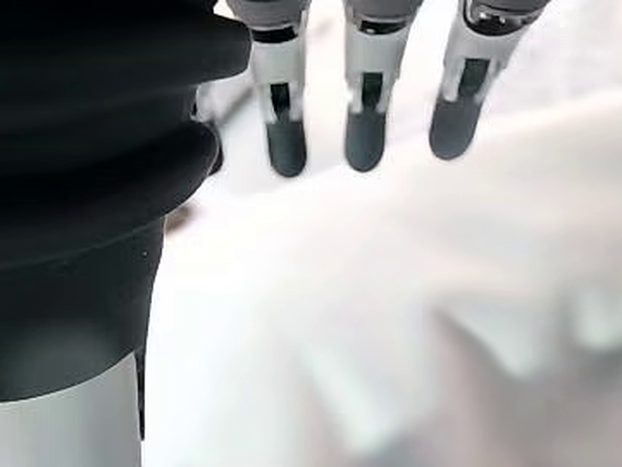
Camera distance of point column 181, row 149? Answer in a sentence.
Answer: I'd estimate 0.063m.
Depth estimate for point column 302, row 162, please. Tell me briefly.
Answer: Somewhere near 0.169m.
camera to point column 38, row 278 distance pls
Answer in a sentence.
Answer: Its depth is about 0.058m.
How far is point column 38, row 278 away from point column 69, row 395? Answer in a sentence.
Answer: It comes to 0.018m.
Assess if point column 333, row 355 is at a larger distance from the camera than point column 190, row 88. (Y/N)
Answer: Y
